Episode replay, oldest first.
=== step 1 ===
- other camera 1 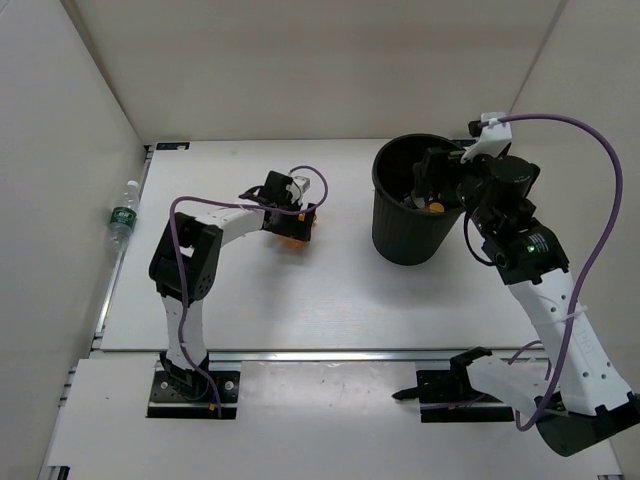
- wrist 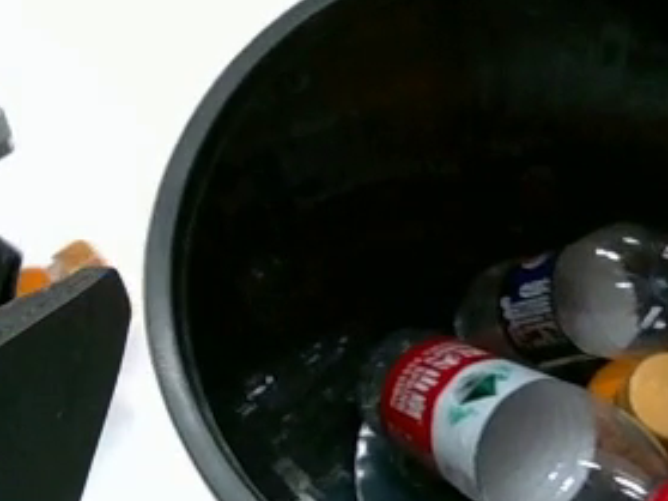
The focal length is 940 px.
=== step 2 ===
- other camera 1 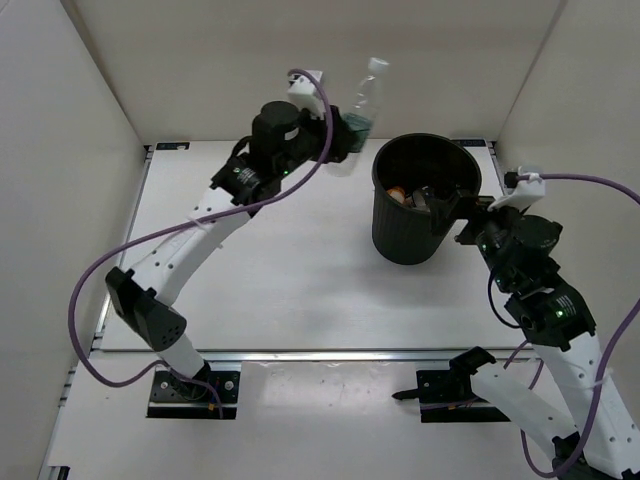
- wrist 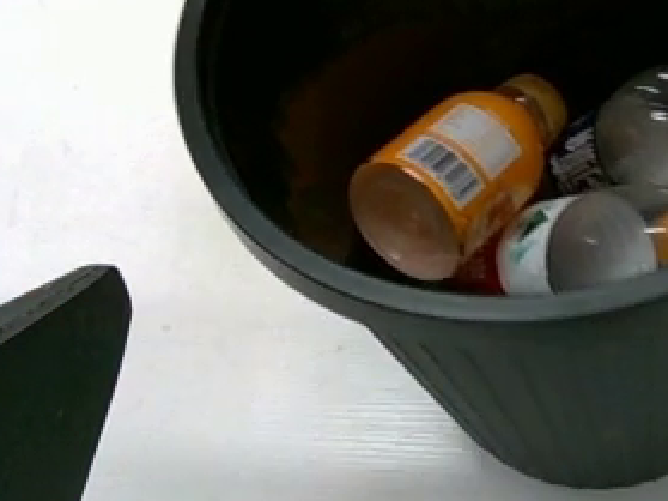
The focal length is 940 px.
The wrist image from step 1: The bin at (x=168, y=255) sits 11 inches from the camera.
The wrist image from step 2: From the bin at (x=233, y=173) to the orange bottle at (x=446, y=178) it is 5 inches.
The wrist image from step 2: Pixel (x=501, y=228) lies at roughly 17 inches from the camera.
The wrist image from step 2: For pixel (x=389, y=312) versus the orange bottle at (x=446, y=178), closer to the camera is pixel (x=389, y=312).
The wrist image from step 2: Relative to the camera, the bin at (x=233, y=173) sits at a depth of 12 inches.
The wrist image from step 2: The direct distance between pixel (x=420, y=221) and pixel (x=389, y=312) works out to 7 inches.
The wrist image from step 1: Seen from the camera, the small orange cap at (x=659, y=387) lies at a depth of 15 inches.
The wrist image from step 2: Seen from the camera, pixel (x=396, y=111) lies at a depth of 18 inches.
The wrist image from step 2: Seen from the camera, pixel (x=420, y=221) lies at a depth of 16 inches.
